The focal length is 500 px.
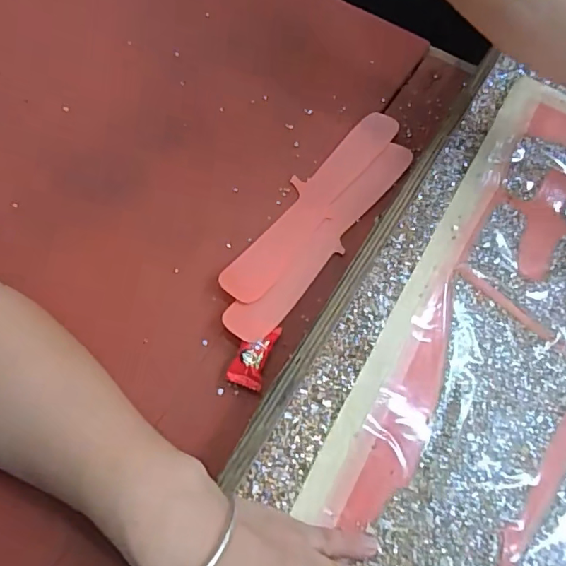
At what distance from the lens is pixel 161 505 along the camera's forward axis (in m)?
0.279

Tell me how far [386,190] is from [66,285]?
279 mm

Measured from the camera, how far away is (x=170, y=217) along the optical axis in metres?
0.437

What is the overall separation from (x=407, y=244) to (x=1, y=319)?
0.946 feet

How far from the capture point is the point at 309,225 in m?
0.435

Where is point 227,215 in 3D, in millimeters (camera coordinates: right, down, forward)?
(-48, -61, 437)

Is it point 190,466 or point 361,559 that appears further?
point 361,559

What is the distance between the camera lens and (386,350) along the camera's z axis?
1.240ft

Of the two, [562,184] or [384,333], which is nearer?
[384,333]

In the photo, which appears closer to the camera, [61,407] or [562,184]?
[61,407]

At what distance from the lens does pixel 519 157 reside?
43.6cm

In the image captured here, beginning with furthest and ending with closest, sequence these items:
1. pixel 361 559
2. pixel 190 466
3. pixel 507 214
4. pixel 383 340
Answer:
pixel 507 214, pixel 383 340, pixel 361 559, pixel 190 466

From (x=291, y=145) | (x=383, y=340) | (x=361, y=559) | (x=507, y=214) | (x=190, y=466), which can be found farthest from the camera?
(x=291, y=145)

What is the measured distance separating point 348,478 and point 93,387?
6.90 inches

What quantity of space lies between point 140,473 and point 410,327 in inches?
8.19

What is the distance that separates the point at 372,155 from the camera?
458 mm

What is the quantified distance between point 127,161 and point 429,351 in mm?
313

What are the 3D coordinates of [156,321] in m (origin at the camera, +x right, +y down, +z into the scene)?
(-0.096, 0.026, 0.402)

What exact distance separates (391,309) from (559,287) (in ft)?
0.472

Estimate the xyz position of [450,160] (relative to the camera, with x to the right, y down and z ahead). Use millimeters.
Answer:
(152, -113, 434)

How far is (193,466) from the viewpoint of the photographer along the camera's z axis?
0.297 m

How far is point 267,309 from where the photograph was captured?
40.0cm

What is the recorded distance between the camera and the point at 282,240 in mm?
428
